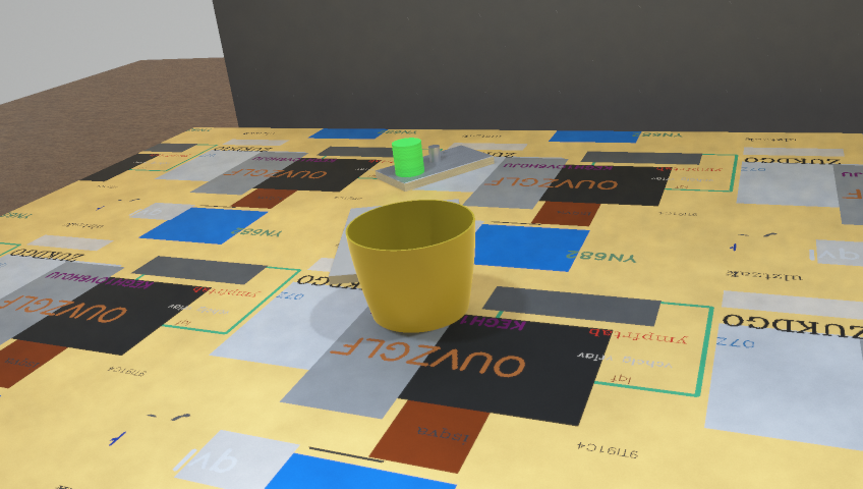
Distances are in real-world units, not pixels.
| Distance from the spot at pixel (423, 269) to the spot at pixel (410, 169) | 0.356 meters |
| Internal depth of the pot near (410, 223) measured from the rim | 0.072 meters |
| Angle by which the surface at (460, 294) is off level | 79° |
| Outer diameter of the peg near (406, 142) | 0.035 meters |
